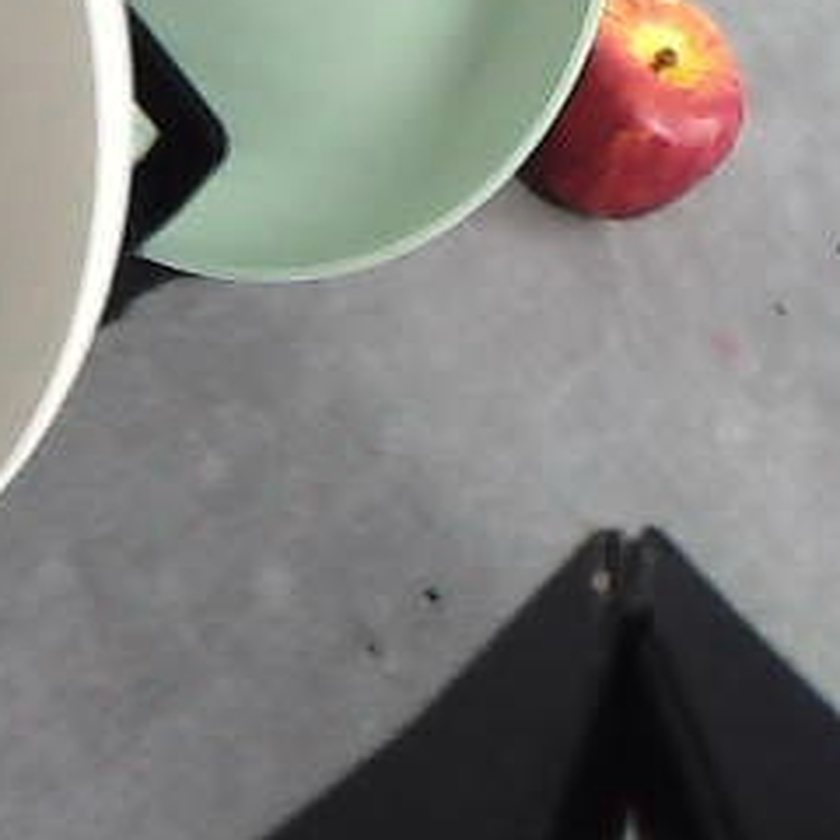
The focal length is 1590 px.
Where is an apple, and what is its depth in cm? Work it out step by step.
Pixel: (649, 120)
Endpoints: (600, 216), (700, 11)
Size in the image = sqrt((700 - 600)^2 + (216 - 11)^2) = 228 px
True size ≈ 7.5 cm
Distance = focal length * true size / size in the image = 1590 * 7.5 / 228 = 52.3 cm
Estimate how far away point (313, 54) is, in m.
0.388
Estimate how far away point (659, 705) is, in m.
0.103
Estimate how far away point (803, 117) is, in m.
0.635
